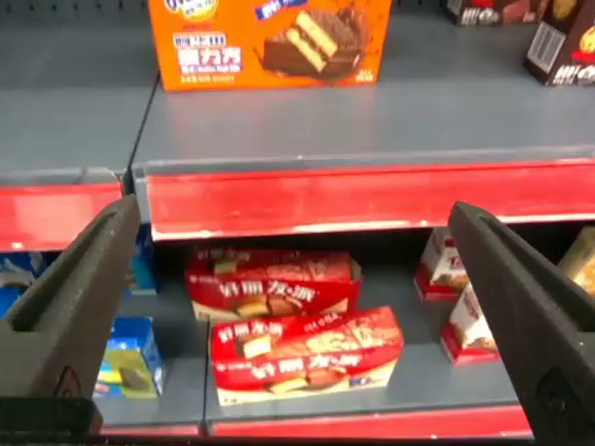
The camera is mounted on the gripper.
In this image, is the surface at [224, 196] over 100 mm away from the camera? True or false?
True.
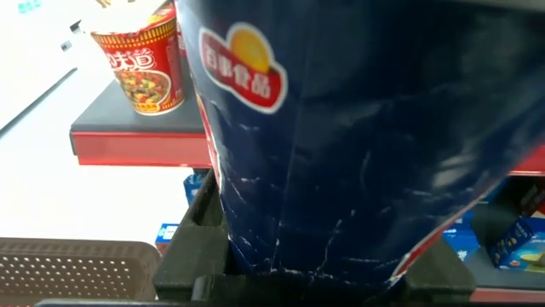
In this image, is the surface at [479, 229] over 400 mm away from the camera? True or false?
True.
